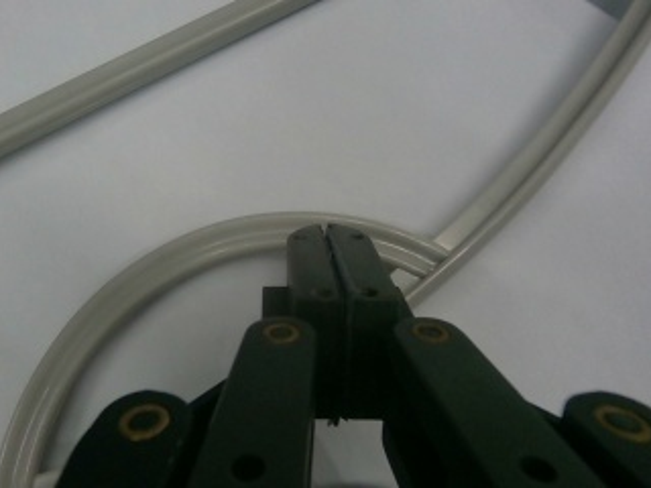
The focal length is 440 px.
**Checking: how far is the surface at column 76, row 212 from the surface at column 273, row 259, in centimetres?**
6.7

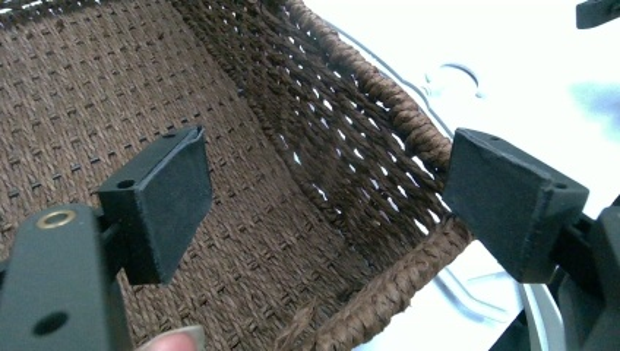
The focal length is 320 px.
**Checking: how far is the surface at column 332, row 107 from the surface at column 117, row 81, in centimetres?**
20.1

